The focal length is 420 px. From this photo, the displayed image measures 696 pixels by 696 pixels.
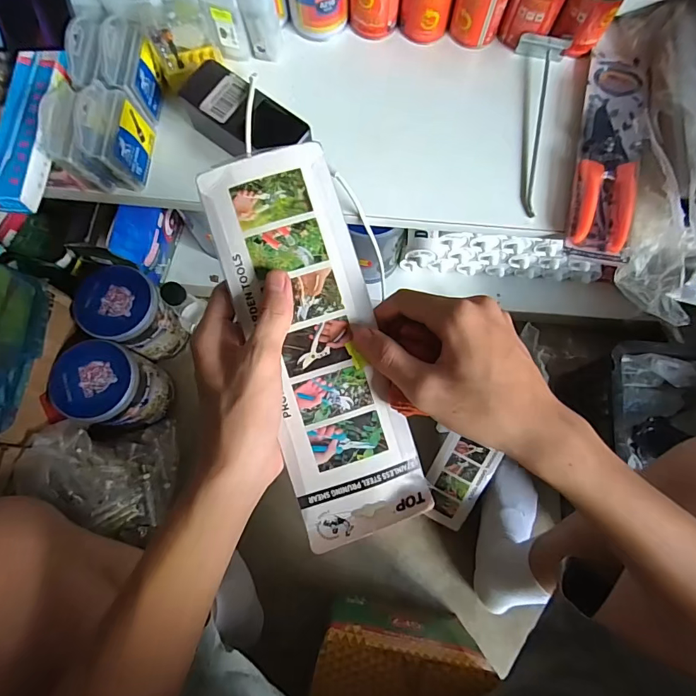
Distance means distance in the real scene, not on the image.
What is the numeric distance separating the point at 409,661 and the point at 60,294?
2.179ft

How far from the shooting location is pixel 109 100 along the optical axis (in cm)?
41.4

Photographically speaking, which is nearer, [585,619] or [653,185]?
[585,619]

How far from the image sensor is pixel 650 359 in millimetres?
566

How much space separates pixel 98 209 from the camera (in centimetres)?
63.1

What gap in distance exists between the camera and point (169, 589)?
24.4 cm

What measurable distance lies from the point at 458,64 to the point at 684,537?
52.7 centimetres

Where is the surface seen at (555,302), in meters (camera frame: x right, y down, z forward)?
(0.374, -0.081, 0.746)

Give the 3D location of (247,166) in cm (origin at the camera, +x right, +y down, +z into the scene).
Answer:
(-6.6, -12.0, 28.6)

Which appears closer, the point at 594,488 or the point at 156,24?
the point at 594,488

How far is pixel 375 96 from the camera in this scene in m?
0.534

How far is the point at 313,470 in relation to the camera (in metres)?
0.290

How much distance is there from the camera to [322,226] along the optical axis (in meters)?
0.287

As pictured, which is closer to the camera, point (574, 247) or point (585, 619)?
point (585, 619)

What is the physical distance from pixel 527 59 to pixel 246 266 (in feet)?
1.413

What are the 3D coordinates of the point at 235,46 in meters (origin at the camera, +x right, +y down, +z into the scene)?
(-0.120, -0.324, 0.464)

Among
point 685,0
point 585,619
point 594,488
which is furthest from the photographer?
point 685,0

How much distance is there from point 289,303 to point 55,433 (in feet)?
1.689

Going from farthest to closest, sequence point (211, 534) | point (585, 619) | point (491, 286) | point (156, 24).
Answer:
1. point (491, 286)
2. point (156, 24)
3. point (585, 619)
4. point (211, 534)

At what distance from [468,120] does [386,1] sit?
158mm

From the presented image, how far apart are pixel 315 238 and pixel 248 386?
0.109 meters

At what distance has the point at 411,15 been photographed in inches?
18.36

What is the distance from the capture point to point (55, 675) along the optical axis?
0.241m
